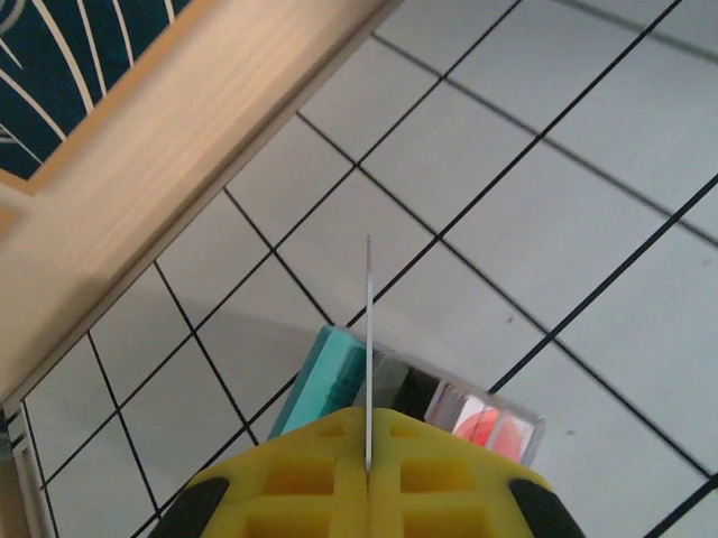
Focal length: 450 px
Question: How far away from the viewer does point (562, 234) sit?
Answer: roughly 0.282 m

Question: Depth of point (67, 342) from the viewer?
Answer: roughly 0.456 m

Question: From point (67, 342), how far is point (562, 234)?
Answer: roughly 0.475 m

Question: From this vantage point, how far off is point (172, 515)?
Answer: roughly 0.056 m

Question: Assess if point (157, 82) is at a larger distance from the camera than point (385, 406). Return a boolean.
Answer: true

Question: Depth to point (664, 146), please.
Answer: roughly 0.273 m

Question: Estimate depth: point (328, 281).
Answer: roughly 0.342 m

